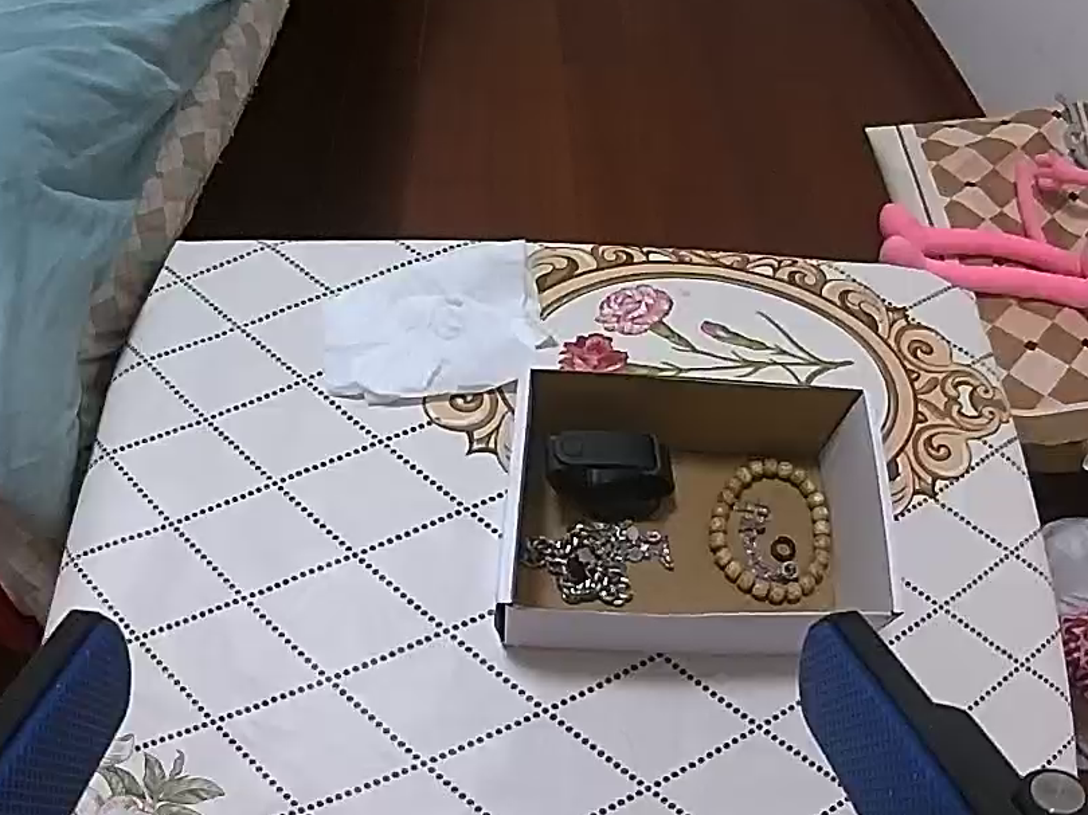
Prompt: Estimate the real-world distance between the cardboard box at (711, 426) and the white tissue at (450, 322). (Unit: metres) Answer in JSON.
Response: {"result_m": 0.166}

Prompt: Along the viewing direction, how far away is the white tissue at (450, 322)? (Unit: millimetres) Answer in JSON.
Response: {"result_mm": 491}

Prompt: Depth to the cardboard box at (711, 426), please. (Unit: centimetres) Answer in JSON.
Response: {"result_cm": 41.9}

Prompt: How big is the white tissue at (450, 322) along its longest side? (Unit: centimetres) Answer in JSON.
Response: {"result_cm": 13.2}

